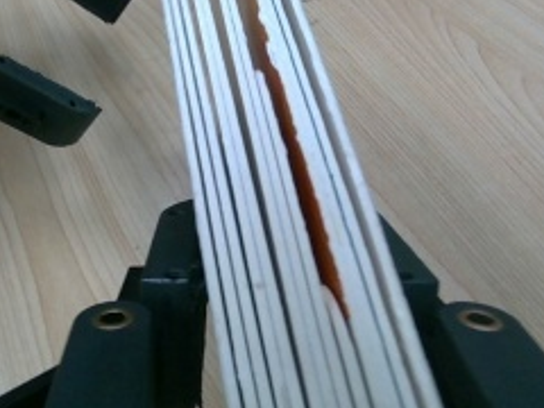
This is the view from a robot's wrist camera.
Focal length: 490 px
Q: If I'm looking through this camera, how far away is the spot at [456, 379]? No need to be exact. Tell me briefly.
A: It's about 0.07 metres away.
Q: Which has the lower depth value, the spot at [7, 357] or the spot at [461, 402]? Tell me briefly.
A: The spot at [461, 402] is closer.
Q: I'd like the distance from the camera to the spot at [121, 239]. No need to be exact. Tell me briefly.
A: Around 0.20 metres.
